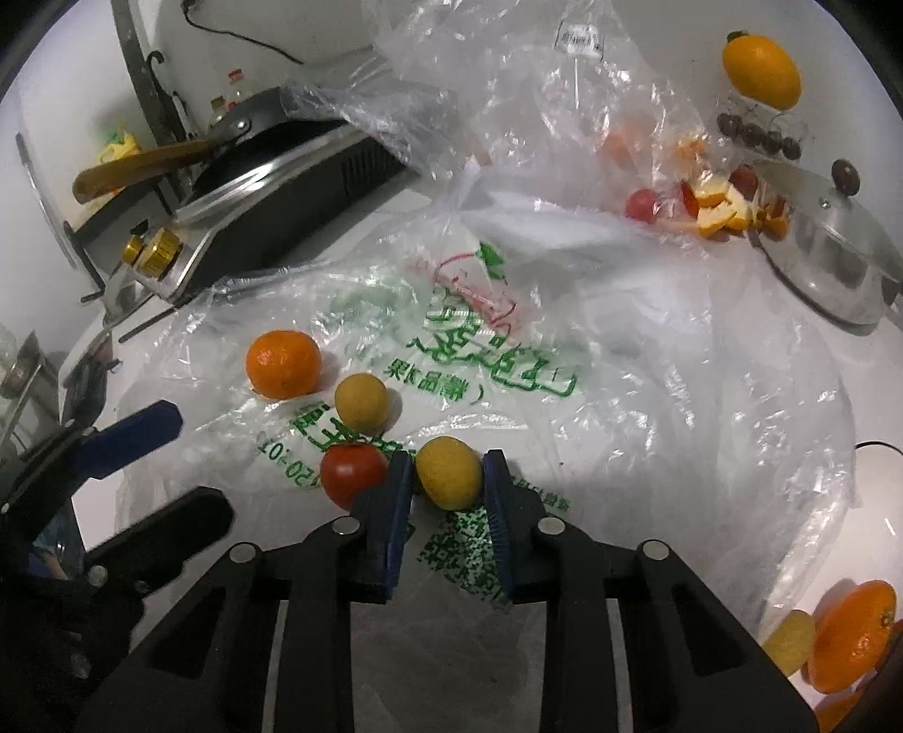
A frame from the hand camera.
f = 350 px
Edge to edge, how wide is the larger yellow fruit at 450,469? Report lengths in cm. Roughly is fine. Approx. 2 centimeters.
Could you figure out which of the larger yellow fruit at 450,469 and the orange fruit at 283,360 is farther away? The orange fruit.
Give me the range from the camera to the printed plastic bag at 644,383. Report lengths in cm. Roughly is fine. Approx. 12 centimeters.
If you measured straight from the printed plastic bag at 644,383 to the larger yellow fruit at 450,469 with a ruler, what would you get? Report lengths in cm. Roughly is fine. Approx. 8 centimeters.
